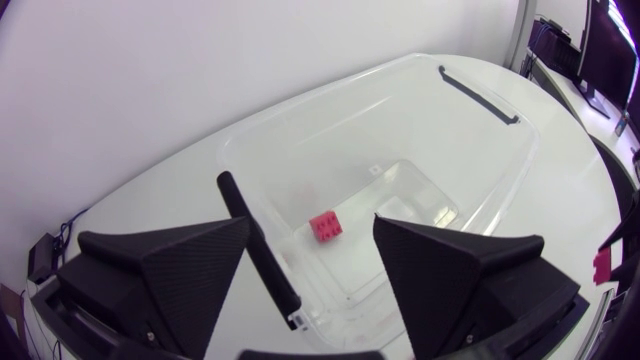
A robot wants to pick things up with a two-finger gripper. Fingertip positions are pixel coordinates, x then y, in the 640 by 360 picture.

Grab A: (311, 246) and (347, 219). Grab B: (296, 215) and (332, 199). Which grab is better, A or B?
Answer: A

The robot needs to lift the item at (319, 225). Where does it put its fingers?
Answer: [[308, 239], [345, 220]]

